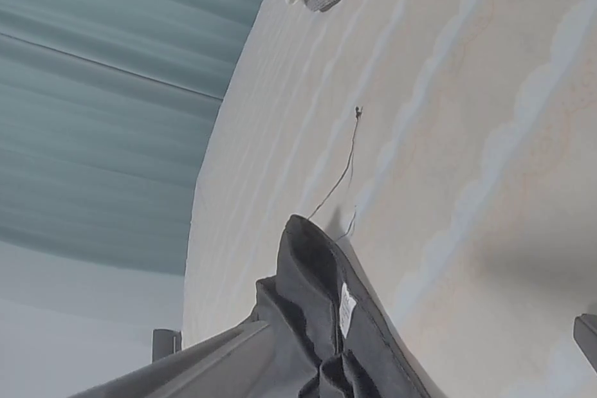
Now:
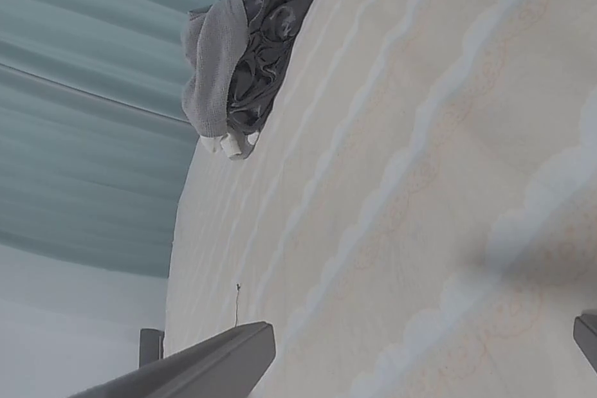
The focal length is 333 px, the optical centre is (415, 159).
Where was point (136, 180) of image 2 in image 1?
[150, 165]
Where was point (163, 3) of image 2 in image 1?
out of view
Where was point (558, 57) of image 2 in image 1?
out of view
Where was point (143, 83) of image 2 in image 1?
[161, 53]
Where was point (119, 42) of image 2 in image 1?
[136, 7]
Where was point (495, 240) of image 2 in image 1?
out of view
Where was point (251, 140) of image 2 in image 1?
out of view
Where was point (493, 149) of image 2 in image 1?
out of view
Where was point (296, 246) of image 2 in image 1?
out of view
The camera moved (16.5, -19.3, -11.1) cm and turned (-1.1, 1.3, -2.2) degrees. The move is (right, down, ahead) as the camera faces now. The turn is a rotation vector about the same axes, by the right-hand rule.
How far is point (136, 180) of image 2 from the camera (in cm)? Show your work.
In image 1: (150, 165)
Lens distortion: too large to triangulate
Estimated depth ≈ 172.0 cm
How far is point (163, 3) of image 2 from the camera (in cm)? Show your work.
In image 1: out of view, so can't triangulate
Estimated depth ≈ 122.5 cm
